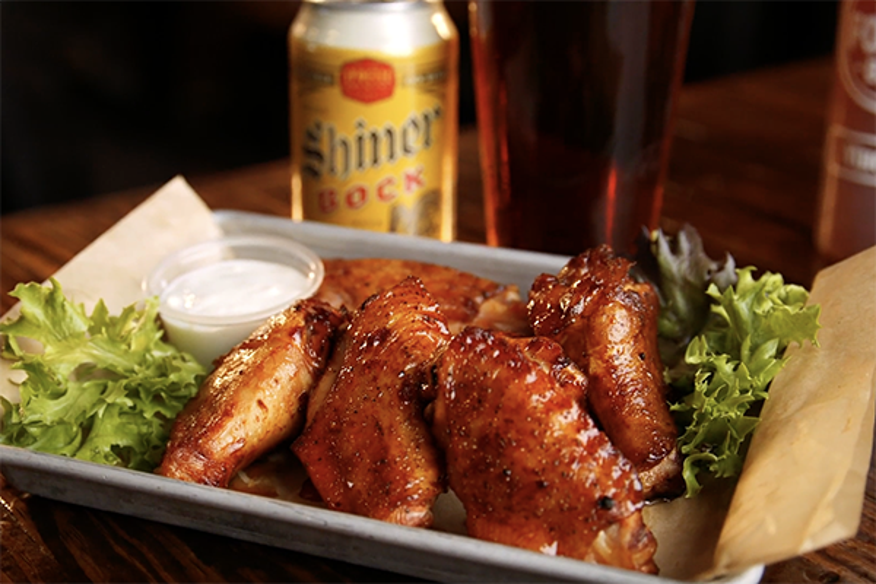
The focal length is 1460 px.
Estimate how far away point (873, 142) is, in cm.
69.4
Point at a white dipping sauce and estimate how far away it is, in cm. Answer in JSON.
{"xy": [227, 304], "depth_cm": 61.0}
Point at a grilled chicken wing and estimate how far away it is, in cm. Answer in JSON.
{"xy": [380, 412], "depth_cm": 49.9}
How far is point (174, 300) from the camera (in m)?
0.612
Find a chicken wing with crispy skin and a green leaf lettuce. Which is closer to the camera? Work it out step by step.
Chicken wing with crispy skin: pixel (613, 356), depth ≈ 52.0 cm
Green leaf lettuce: pixel (721, 351), depth ≈ 57.4 cm
Compare the depths: 52.0 < 57.4
Closer to the camera: chicken wing with crispy skin
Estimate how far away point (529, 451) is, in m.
0.471
